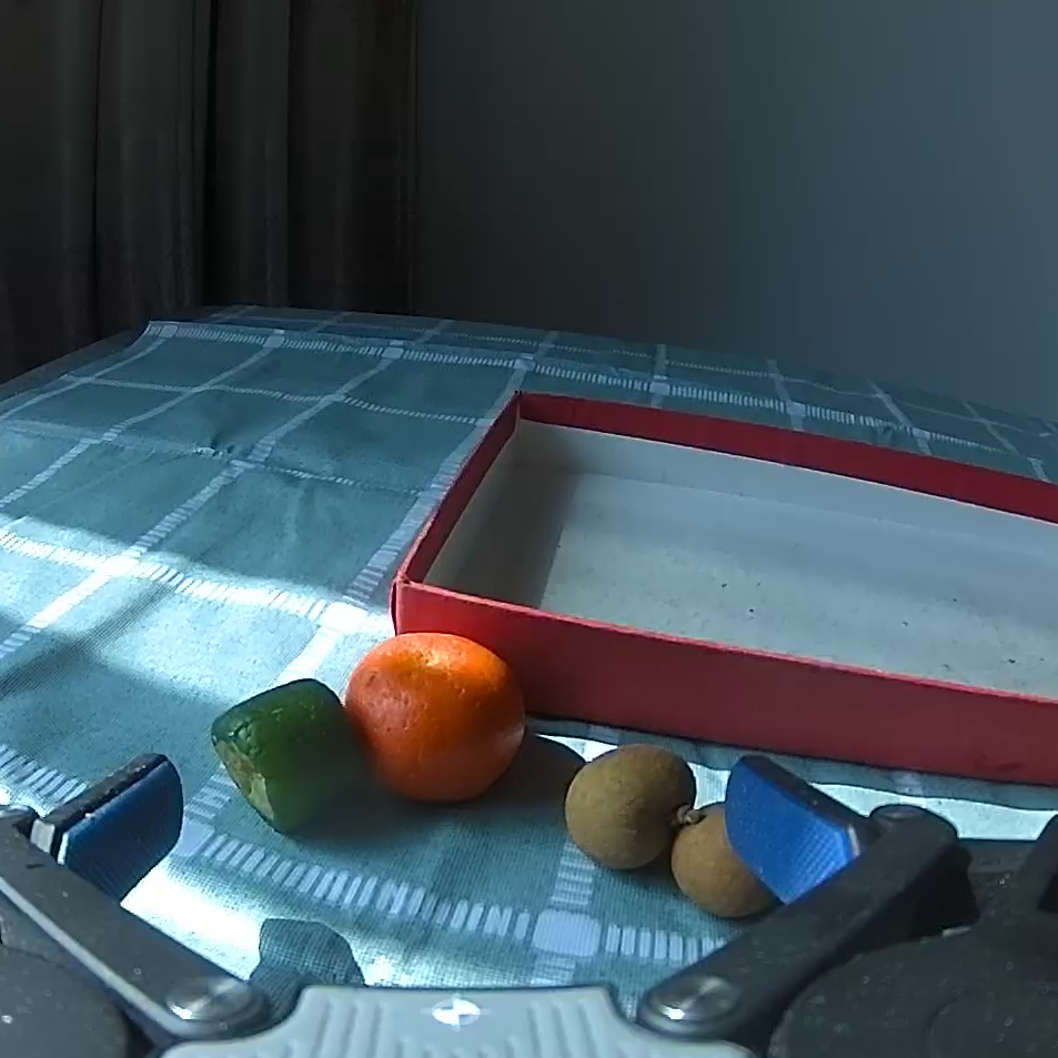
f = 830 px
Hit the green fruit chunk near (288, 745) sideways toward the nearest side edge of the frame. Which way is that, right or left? left
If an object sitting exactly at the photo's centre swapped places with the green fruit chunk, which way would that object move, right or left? left
